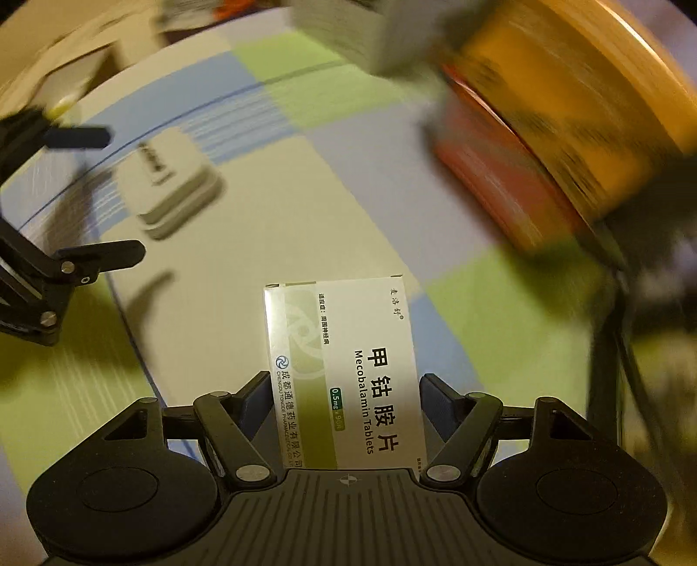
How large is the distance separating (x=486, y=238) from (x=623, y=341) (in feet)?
0.427

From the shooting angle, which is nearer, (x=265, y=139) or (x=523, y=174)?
(x=523, y=174)

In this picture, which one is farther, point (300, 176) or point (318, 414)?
point (300, 176)

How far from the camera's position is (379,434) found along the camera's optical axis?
122 mm

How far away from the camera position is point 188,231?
184mm

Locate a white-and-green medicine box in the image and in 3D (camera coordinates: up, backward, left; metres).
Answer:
(343, 370), at (-0.028, -0.131, 0.002)

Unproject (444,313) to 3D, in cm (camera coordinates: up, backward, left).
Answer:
(-0.7, -19.7, -6.0)

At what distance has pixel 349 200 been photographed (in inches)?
8.09

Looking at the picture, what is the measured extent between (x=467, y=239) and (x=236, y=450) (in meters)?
0.197

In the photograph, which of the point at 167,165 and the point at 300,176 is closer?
the point at 167,165

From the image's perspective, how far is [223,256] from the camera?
7.24 inches

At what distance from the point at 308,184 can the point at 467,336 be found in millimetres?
141

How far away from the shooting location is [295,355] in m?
0.133

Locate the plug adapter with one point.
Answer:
(172,183)

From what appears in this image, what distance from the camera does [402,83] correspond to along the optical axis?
24.4 centimetres

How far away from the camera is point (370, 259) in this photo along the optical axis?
0.198 m

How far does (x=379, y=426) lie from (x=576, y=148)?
15.0cm

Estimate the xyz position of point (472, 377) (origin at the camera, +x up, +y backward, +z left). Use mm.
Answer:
(-47, -189, -77)

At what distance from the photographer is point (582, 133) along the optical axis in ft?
0.337
